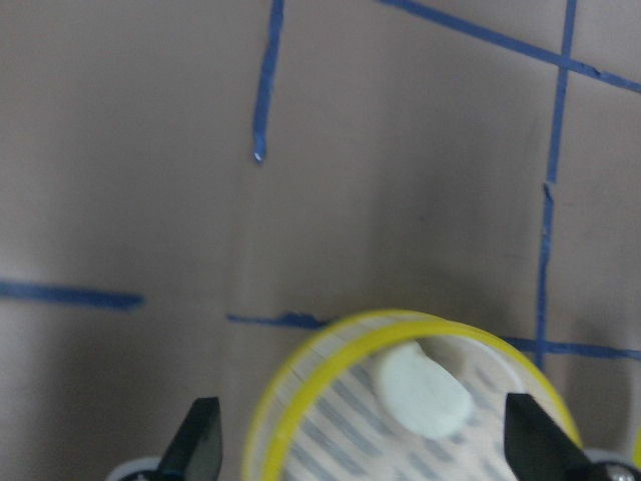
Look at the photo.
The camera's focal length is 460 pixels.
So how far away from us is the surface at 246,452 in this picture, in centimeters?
30.5 centimeters
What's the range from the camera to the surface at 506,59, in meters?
0.375 meters
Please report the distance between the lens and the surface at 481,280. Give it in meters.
0.365 meters
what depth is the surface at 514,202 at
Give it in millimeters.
375 millimeters
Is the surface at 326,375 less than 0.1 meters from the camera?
no
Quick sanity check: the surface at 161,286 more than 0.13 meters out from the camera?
yes
